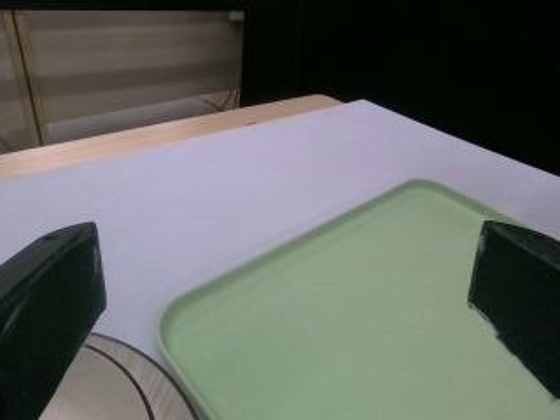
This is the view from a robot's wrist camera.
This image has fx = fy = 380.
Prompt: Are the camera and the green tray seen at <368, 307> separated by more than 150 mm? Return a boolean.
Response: True

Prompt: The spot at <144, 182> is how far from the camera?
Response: 38 cm.

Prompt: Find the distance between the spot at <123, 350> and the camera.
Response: 20 cm.

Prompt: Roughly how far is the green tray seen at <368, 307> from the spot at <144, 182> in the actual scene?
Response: 25 cm.

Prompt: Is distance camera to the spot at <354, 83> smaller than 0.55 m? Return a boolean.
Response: False

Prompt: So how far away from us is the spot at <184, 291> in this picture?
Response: 26 cm.

